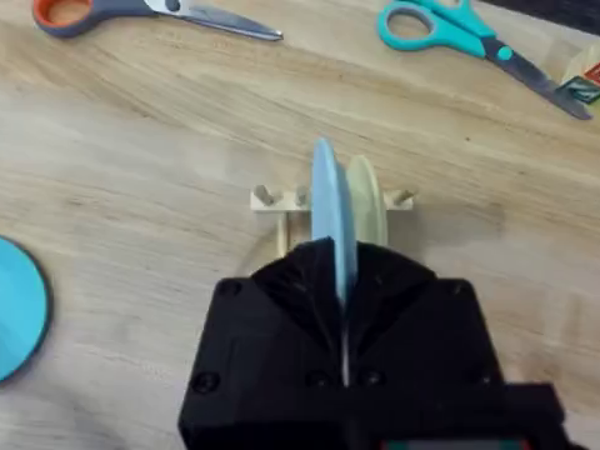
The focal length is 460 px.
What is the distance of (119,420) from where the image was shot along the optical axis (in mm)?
356

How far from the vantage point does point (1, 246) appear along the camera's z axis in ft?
1.19

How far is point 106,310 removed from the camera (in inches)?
14.32

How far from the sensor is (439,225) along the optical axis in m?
0.36

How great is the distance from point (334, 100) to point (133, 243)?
0.20 metres

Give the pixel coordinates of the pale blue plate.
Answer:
[330, 225]

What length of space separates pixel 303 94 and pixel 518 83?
18.4cm

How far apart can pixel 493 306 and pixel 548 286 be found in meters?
0.05

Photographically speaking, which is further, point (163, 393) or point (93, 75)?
point (93, 75)

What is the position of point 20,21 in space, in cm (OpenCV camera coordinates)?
(-22.4, -16.4, 38.6)

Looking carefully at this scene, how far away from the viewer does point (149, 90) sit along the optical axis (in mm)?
379

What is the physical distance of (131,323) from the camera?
1.189 ft

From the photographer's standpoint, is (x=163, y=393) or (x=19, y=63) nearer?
(x=163, y=393)

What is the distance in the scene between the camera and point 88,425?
35.6 cm

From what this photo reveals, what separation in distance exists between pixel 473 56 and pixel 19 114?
0.37m

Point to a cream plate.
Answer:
(364,208)

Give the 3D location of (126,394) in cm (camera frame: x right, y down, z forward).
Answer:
(-12.9, 12.7, 35.8)

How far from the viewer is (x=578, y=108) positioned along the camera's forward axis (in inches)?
14.44
